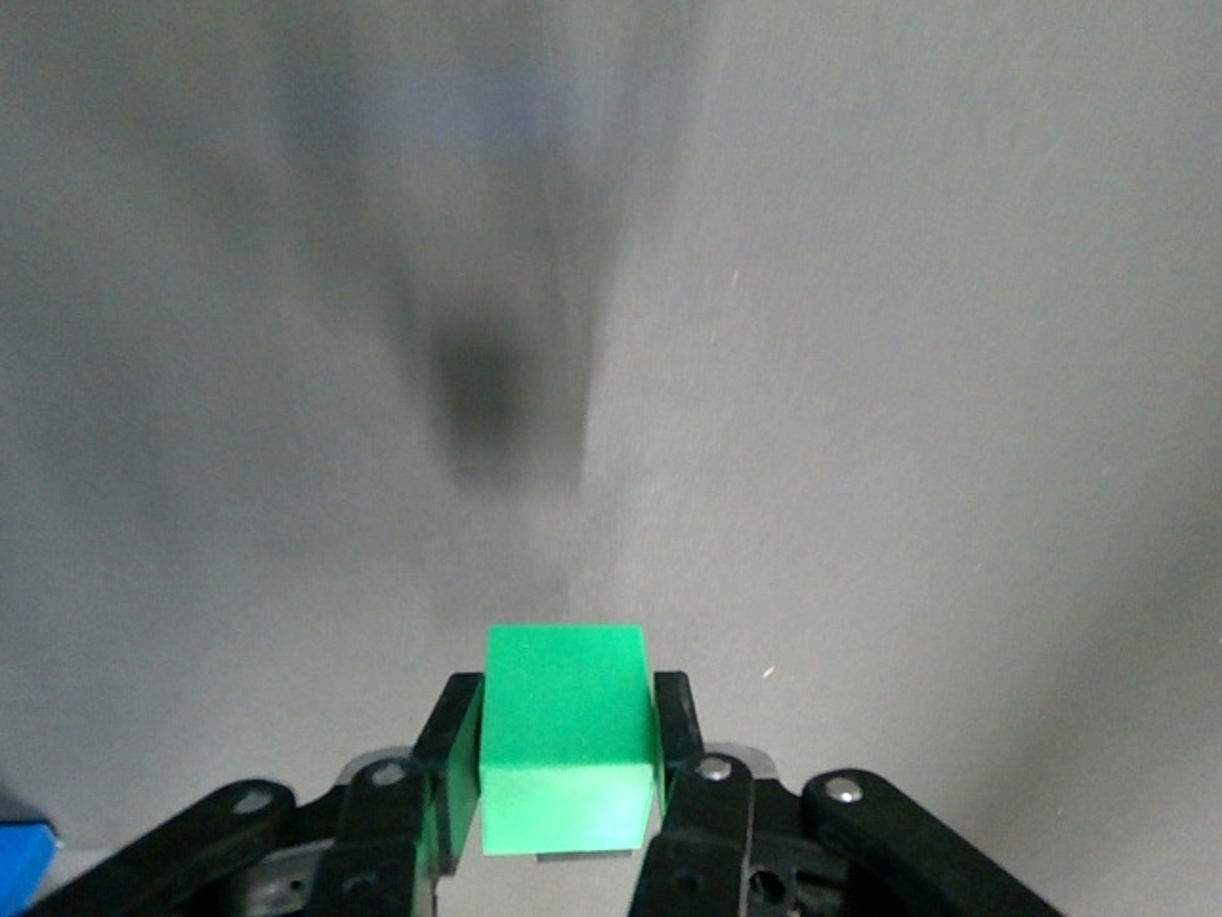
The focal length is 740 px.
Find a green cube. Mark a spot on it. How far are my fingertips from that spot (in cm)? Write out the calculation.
Where the fingertips would meet: pixel (570, 746), depth ~ 16.4 cm
Green cube: pixel (569, 725), depth ~ 13.9 cm
Ahead = object depth - fingertip depth = 13.9 - 16.4 = -2.5 cm
Right of the fingertips ~ 0.1 cm
Down from the fingertips ~ -1.4 cm
Distance = sqrt(ahead**2 + right**2 + down**2) = sqrt((-2.5)**2 + 0.1**2 + (-1.4)**2) = 2.9 cm
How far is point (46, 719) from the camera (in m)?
0.253
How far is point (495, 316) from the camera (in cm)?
18.3
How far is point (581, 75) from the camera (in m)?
0.154
